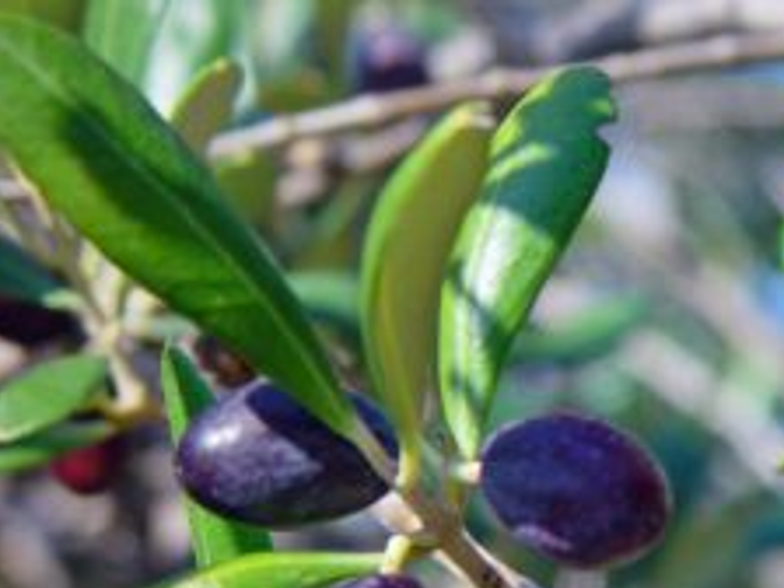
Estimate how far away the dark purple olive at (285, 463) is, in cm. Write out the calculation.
Endpoints: (174, 456), (397, 456)
True span: about 2.0 cm
Span in pixels = 397 - 174 = 223 px
Focal length: about 2880 px
Depth = focal length * true span / span in pixels = 2880 * 2.0 / 223 = 25.8 cm
